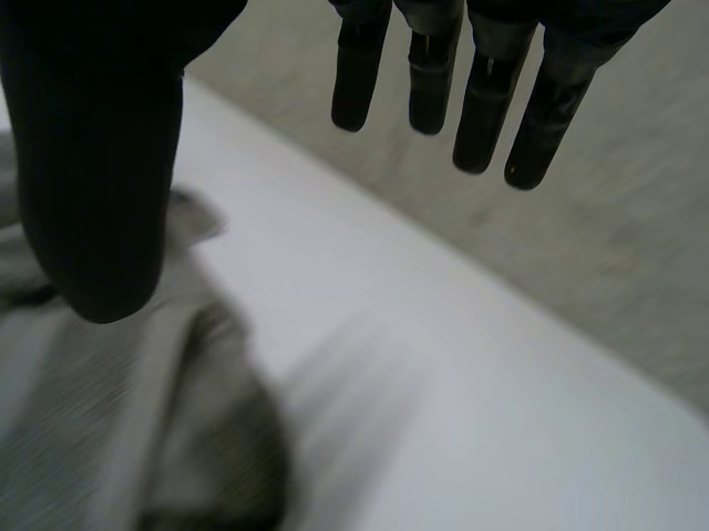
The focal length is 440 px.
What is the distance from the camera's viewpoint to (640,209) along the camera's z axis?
59.8 centimetres

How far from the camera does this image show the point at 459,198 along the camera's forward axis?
2.327ft

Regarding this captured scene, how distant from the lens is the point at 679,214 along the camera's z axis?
0.58 meters

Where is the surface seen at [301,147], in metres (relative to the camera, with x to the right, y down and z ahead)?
(-0.091, -0.213, 0.814)

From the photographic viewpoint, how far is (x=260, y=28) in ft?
2.59

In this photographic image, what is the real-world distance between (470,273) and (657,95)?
1.101 ft

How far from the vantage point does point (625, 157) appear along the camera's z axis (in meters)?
0.59

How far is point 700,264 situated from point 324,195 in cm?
53.4

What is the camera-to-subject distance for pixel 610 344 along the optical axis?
0.66 m

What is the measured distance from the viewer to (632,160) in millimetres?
587

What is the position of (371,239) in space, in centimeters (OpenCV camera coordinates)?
(3.0, -3.2, 62.0)

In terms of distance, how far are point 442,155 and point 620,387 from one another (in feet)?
1.38

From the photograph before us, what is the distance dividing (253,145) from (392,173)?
9.41 inches

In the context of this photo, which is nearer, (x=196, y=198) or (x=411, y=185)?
(x=196, y=198)

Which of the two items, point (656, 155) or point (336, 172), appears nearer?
point (656, 155)

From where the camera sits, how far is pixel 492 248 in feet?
2.32

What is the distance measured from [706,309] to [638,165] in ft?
0.72

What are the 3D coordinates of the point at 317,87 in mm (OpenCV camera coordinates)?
(-59, -308, 770)

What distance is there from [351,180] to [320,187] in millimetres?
101

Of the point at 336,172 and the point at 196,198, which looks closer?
the point at 196,198

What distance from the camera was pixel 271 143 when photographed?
778 millimetres
